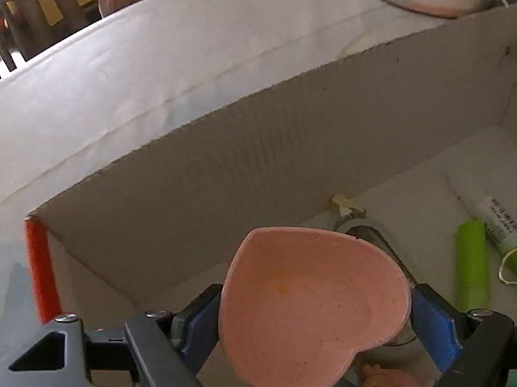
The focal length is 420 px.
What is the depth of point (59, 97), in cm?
31.5
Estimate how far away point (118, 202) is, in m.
0.151
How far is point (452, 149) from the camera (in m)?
0.263
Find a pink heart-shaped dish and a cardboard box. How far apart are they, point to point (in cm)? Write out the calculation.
Pink heart-shaped dish: pixel (306, 297), depth ≈ 14.5 cm
Cardboard box: pixel (506, 98), depth ≈ 24.7 cm
Gap in the image plane ≈ 16.1 cm
Depth gap = 24.7 - 14.5 = 10.2 cm
Total distance = √(gap in the image plane² + depth gap²) = √(16.1² + 10.2²) = 19.1 cm
